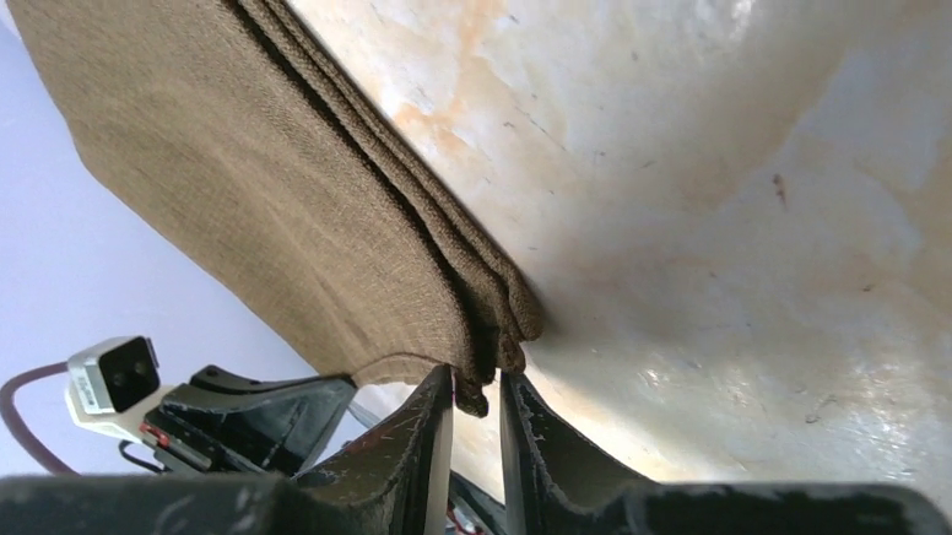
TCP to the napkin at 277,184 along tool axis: 80 millimeters
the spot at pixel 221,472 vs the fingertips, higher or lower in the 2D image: lower
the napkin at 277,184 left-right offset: 76 millimeters to the left
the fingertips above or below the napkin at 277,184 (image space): below
